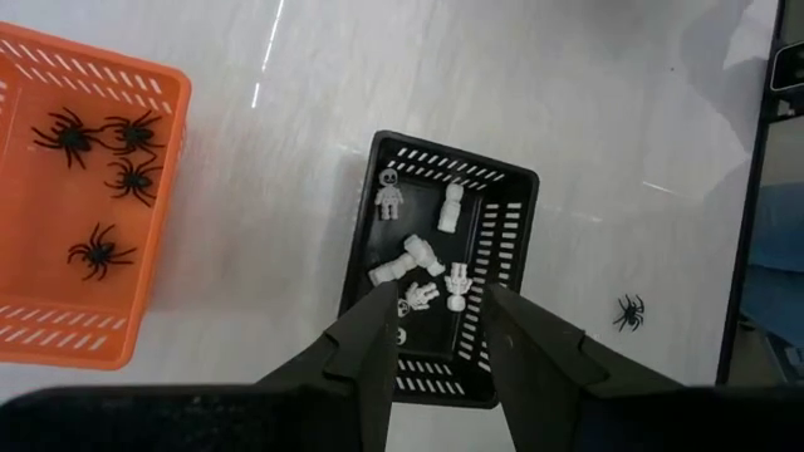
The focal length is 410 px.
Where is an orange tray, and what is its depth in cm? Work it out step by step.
Location: (52, 323)
Opposite edges: (95, 48), (95, 368)
Apparent span = 368 - 48 = 320 px
Physical span ≈ 15.4 cm
Distance = focal length × physical span / apparent span = 410 × 15.4 / 320 = 19.7 cm
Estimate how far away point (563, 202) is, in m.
0.334
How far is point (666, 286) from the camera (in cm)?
36.5
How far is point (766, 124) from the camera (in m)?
0.396
